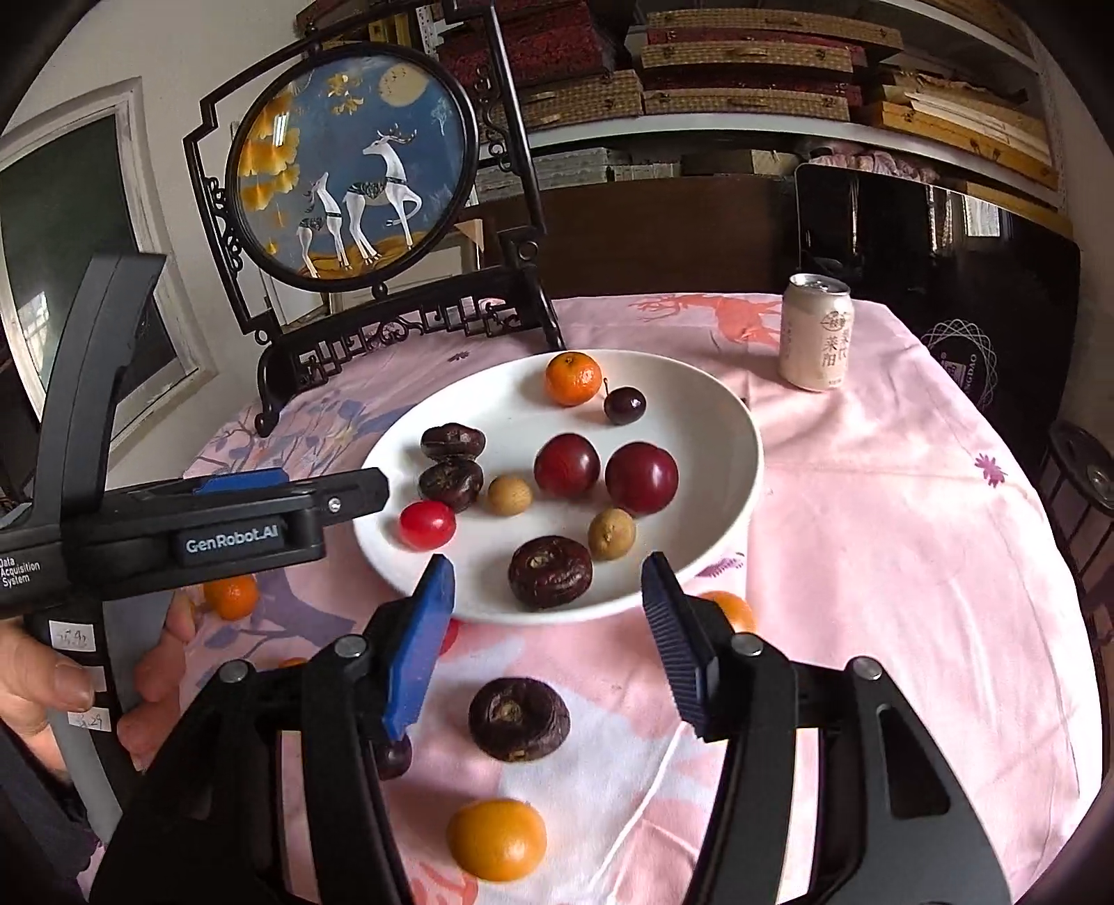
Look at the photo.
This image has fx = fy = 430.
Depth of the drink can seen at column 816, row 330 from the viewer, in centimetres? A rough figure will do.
28cm

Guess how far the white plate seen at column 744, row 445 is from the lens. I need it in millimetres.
233mm

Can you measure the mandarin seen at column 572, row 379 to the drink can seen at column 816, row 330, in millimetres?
202mm

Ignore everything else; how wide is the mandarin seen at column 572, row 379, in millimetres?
46mm

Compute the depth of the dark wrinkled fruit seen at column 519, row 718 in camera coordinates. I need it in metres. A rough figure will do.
0.15m

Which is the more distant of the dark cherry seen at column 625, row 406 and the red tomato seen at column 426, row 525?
The dark cherry

